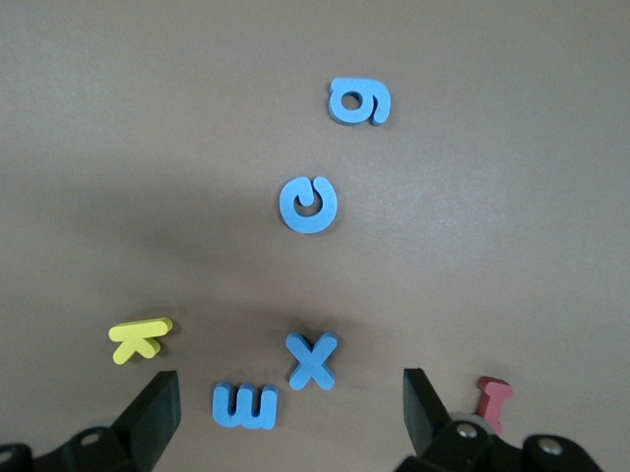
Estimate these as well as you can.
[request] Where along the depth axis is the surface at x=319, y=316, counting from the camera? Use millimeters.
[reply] 219 millimeters
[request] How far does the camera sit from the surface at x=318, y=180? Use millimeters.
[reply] 207 millimeters
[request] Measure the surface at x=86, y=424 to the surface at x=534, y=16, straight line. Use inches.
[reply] 13.6 inches
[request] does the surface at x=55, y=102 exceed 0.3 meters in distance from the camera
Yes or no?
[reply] no
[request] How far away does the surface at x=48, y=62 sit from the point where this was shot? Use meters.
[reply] 0.206 meters
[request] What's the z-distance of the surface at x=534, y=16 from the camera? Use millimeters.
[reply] 208 millimeters
